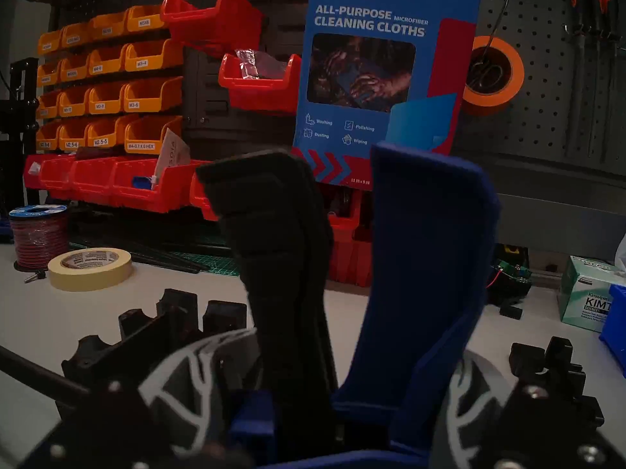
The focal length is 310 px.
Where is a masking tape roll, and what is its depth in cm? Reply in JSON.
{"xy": [72, 277], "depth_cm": 36.9}
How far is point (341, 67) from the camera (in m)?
0.326
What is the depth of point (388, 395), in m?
0.097
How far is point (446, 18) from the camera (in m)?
0.289
